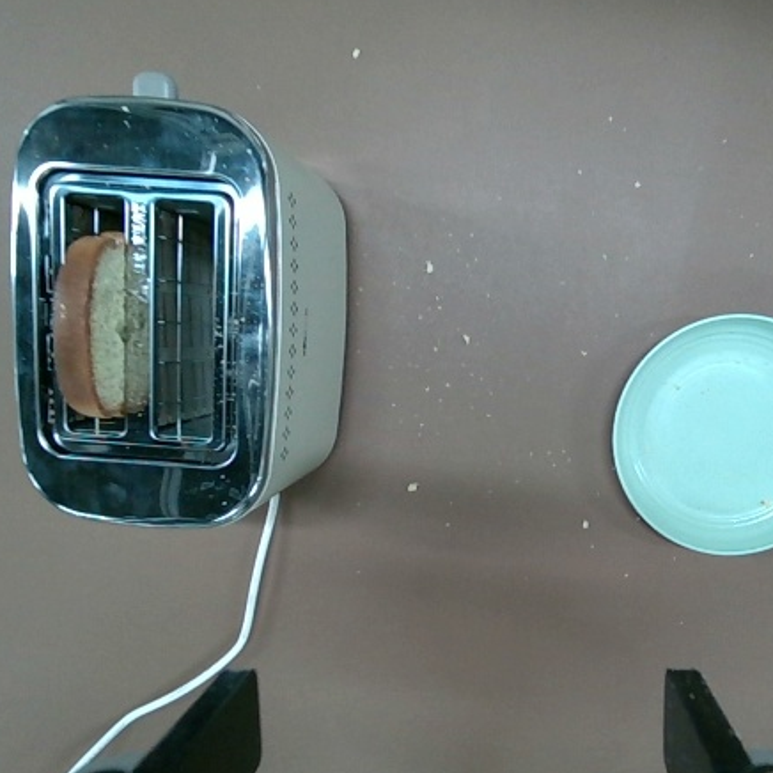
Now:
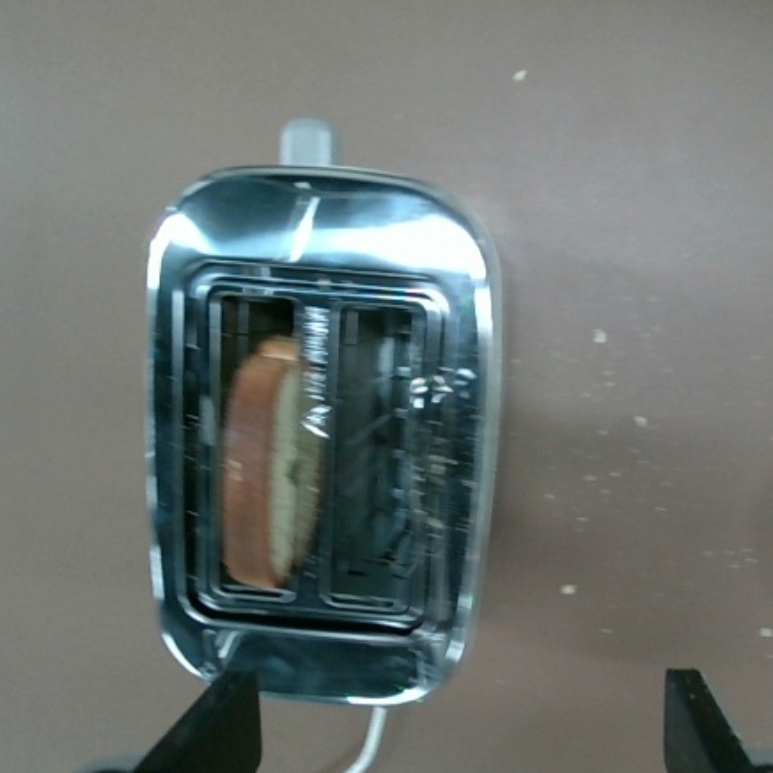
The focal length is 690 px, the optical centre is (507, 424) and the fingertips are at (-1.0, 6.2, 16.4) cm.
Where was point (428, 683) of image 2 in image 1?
[238, 506]
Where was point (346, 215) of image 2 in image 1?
[159, 130]
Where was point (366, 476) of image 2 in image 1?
[200, 353]
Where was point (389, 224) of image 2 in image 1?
[191, 138]
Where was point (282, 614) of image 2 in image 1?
[118, 448]
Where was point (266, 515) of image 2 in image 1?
[88, 347]
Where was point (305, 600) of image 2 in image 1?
[135, 435]
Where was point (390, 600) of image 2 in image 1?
[205, 438]
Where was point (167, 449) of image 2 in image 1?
[27, 315]
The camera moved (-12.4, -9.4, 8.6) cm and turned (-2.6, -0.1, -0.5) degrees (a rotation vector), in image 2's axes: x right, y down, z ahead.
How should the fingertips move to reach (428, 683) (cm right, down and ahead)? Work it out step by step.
Same point in image 1: (238, 506)
Lens distortion: small
Corrected for the turn = (238, 506) rotated by (2.6, 0.1, 0.5) degrees = (240, 472)
Parallax in y = 472 - 683 = -211 px
Pixels from centre = 472 - 424 = 48 px
Depth = (focal length * move down - pixels from centre * move ahead) / parallax = (690 * (-9.4) - 48 * 8.6) / (-211) = (-6486 - 412.8) / (-211) = -6898.8 / (-211) = 32.7 cm
Right of the camera = (x - centre x) * depth / focal length = (428 - 507) * 32.7 / 690 = -3.7 cm
Down from the camera = (y - centre y) * depth / focal length = (683 - 424) * 32.7 / 690 = 12.3 cm
From the fingertips = (right, down, depth) - fingertips = (-3.7, 12.3, 32.7) - (-1.0, 6.2, 16.4) = (-2.7, 6.1, 16.3) cm
If I closed now, would that point be between the fingertips? no
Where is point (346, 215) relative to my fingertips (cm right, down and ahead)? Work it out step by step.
Same point in image 1: (159, 130)
Lens distortion: small
Corrected for the turn = (159, 130) rotated by (2.6, 0.1, 0.5) degrees = (156, 89)
Parallax in x = 156 - 346 = -190 px
Pixels from centre = 156 - 507 = -351 px
Depth = (focal length * move right - pixels from centre * move ahead) / parallax = (690 * (-12.4) - (-351) * 8.6) / (-190) = (-8556 - (-3018.6)) / (-190) = -5537.4 / (-190) = 29.1 cm
Right of the camera = (x - centre x) * depth / focal length = (346 - 507) * 29.1 / 690 = -6.8 cm
Down from the camera = (y - centre y) * depth / focal length = (215 - 424) * 29.1 / 690 = -8.8 cm
From the fingertips = (right, down, depth) - fingertips = (-6.8, -8.8, 29.1) - (-1.0, 6.2, 16.4) = (-5.8, -15.0, 12.7) cm
If I closed now, would that point be between the fingertips? no
